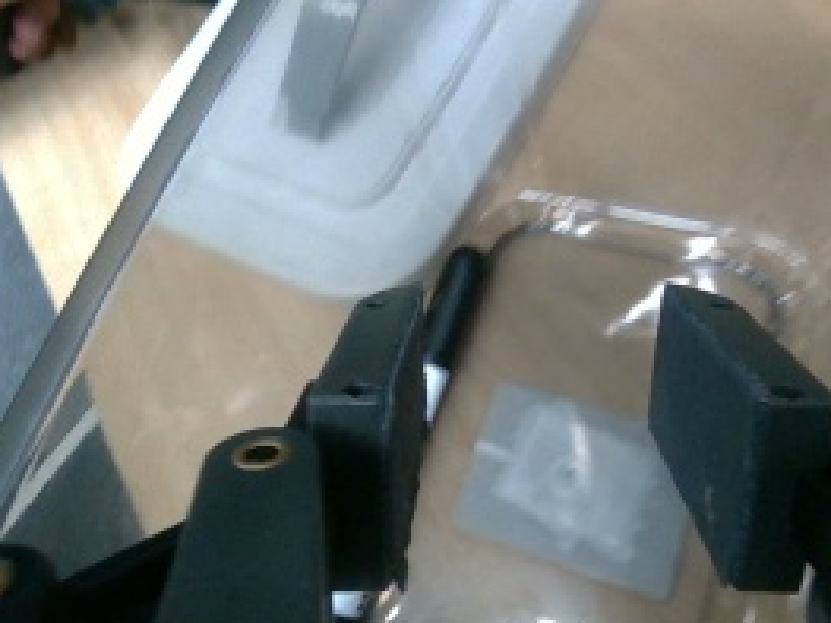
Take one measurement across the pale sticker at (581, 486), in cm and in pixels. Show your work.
Physical span ≈ 4.9 cm
Edge pixels: (558, 560), (605, 413)
Span in pixels = √((605 − 558)² + (560 − 413)²) = 154 px
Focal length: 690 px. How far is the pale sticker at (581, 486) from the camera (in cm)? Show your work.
Depth = focal length × physical span ÷ span in pixels = 690 × 4.9 ÷ 154 = 22.0 cm
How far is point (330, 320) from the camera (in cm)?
26.7
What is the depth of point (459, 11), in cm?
30.6
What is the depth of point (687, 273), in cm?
24.1
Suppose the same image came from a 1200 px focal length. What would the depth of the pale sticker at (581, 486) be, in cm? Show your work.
Depth = focal length × physical span ÷ span in pixels = 1200 × 4.9 ÷ 154 = 38.2 cm
